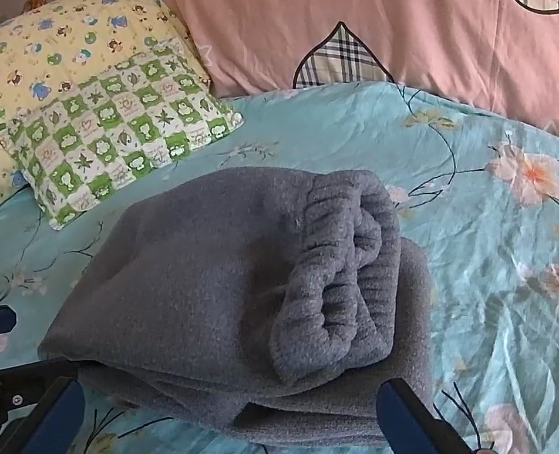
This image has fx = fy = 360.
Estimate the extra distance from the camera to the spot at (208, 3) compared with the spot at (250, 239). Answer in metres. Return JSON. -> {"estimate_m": 0.365}
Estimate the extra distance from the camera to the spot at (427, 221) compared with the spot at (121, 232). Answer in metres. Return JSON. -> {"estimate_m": 0.053}
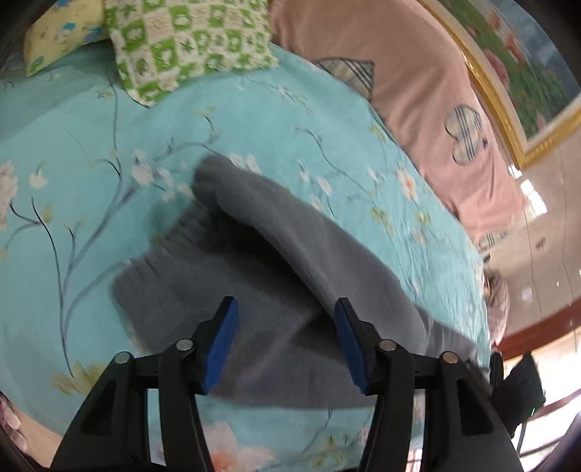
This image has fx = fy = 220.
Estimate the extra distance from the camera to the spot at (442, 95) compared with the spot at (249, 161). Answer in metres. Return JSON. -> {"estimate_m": 0.139}
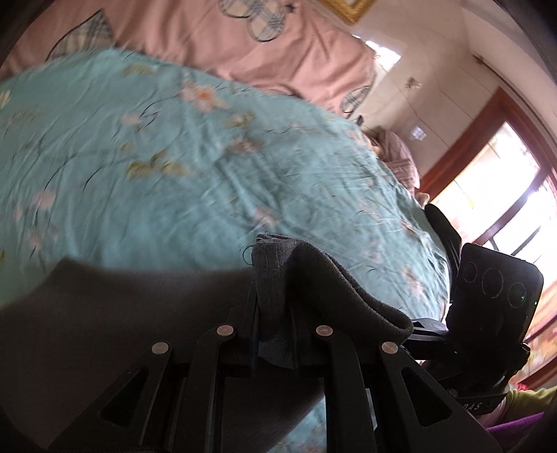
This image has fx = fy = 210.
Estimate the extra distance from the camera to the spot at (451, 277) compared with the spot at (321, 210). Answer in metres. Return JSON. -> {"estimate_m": 0.129}
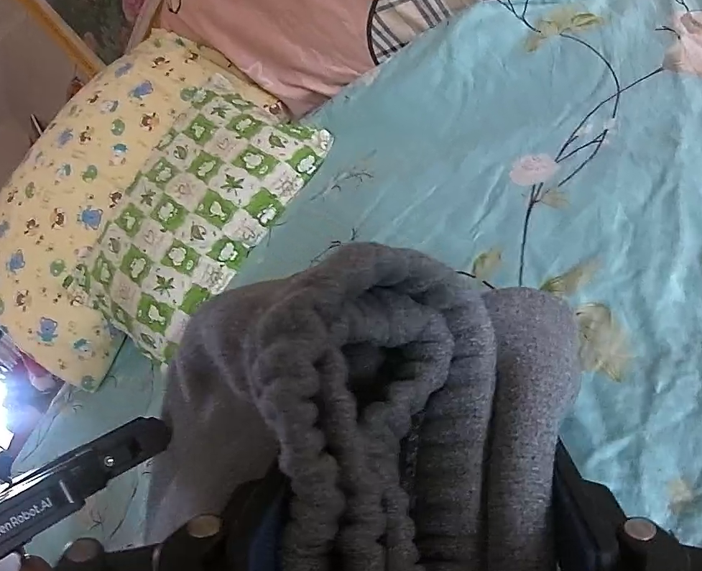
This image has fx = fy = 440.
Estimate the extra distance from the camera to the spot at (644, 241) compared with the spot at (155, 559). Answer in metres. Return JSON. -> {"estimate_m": 0.087}
